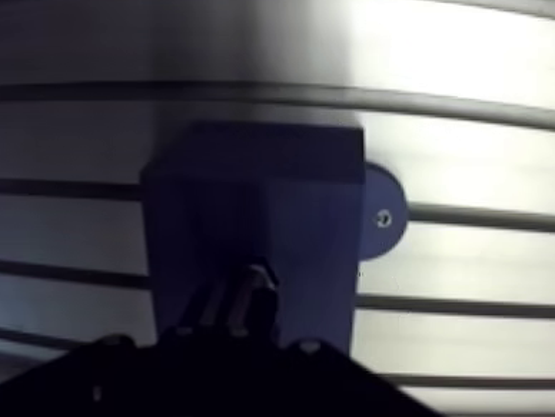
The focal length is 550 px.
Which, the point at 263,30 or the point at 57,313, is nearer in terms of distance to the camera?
the point at 263,30

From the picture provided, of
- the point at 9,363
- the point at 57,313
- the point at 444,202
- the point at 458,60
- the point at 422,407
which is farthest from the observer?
the point at 9,363

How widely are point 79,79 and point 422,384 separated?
0.783 feet

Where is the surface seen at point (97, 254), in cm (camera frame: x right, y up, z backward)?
(-9.4, -2.3, -27.7)

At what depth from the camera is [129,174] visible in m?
0.255

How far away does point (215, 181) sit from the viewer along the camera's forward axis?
0.175 meters

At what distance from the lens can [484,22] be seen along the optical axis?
20.6 centimetres

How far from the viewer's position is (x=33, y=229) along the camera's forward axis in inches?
10.90

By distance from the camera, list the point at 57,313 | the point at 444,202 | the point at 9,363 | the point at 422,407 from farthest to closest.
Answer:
the point at 9,363, the point at 57,313, the point at 444,202, the point at 422,407

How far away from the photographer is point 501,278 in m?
0.251

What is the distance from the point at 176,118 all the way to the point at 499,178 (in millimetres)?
147

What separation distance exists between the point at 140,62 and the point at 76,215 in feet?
0.287

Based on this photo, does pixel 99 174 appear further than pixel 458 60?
Yes

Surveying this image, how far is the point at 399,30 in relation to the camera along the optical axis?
21.3 cm

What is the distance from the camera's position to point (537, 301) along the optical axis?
25.3 centimetres

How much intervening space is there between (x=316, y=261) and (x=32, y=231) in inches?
6.91

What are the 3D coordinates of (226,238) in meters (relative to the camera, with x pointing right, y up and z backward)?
(-0.017, -0.010, -0.182)

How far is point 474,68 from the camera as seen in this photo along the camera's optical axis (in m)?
0.215

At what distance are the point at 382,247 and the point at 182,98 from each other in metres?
0.111

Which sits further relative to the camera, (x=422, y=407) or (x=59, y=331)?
(x=59, y=331)

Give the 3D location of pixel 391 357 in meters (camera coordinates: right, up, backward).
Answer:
(0.059, -0.079, -0.278)

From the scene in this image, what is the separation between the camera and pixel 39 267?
29.2cm

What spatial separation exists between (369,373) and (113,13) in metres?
0.189
